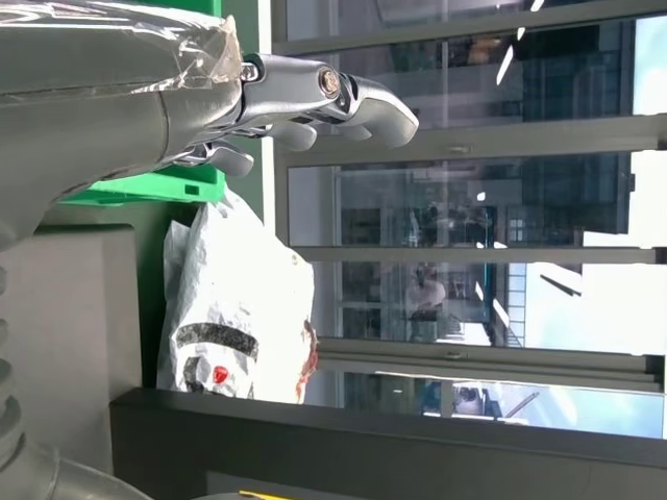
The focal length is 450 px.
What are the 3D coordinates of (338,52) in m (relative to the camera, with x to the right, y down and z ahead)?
(0.021, -1.030, 2.343)

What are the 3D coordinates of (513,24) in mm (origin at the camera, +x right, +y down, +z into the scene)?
(817, -1031, 2094)

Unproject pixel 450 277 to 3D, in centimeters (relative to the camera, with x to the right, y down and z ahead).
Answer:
(56.9, 13.5, 223.3)

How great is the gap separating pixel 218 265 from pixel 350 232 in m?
1.876

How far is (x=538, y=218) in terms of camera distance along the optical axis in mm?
2117

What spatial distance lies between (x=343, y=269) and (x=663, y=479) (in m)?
2.100

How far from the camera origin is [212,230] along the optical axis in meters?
0.495

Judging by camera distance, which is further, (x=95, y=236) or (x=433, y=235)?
(x=433, y=235)

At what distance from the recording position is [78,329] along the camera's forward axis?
0.329 m

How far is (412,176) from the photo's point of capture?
2.253 m

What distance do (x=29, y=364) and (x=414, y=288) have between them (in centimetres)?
208.7

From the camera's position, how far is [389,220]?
2293 mm

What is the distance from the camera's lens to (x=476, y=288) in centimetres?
220.6

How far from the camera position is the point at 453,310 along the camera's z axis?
2.237m

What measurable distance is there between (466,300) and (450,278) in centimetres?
12.8

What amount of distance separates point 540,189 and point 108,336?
6.906 ft

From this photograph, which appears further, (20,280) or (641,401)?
(641,401)

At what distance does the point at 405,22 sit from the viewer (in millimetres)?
2246

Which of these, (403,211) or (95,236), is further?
(403,211)

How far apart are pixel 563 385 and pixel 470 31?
1690mm

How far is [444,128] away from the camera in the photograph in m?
2.192
